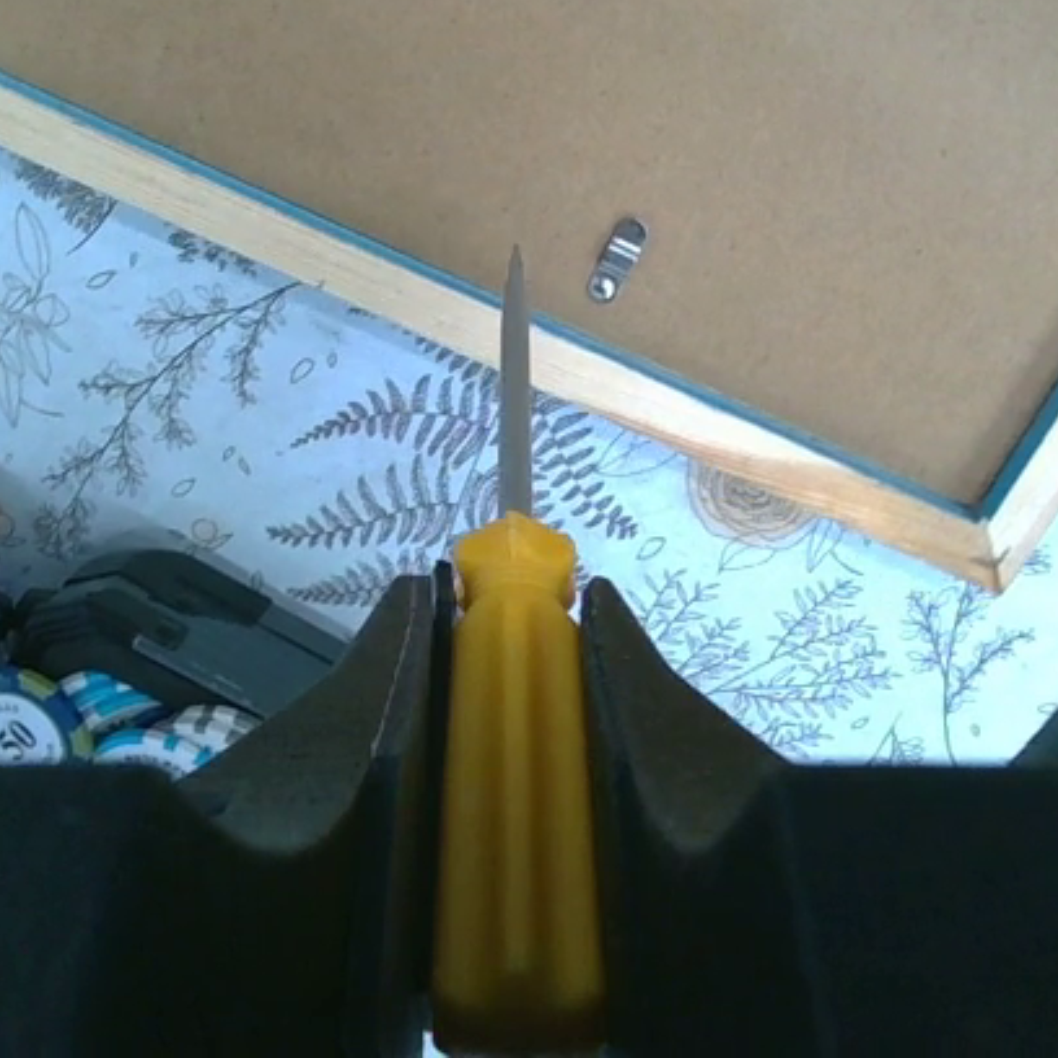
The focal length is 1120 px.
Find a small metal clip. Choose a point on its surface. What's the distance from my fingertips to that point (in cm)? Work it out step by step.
Where the fingertips would meet: pixel (515, 588), depth ≈ 14.9 cm
Small metal clip: pixel (628, 239), depth ≈ 27.7 cm
Forward = object depth − fingertip depth = 27.7 − 14.9 = 12.8 cm
Right of the fingertips ≈ 2.6 cm
Down from the fingertips ≈ -7.0 cm
Distance = √(forward² + right² + down²) = √(12.8² + 2.6² + (-7.0)²) = 14.8 cm
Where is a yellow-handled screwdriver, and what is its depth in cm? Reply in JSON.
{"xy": [514, 986], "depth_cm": 8.2}
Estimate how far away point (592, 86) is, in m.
0.265
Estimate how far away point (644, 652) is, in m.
0.112
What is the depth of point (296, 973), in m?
0.053
